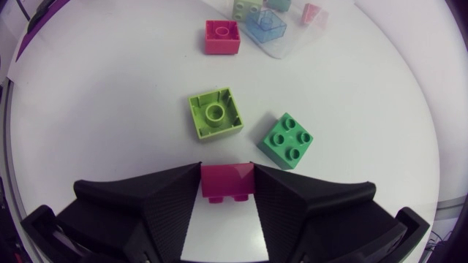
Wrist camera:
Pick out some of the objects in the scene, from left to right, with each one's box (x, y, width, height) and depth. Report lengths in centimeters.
1. green toy block: [189, 88, 55, 52]; 12.3 cm
2. clear plastic bag: [202, 0, 152, 58]; 15.0 cm
3. blue toy block: [246, 10, 41, 33]; 14.6 cm
4. green toy block: [257, 113, 56, 56]; 11.7 cm

